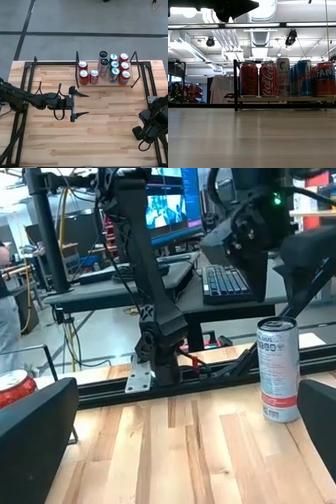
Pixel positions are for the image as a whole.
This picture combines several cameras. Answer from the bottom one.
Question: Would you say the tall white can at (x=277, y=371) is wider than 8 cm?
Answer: No

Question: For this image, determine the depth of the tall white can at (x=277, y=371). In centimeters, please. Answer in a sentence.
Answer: In camera coordinates, the tall white can at (x=277, y=371) has a depth of 43.1 cm.

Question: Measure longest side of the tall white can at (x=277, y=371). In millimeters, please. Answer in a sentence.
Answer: In the real world, the longest dimension of the tall white can at (x=277, y=371) is about 162 mm.

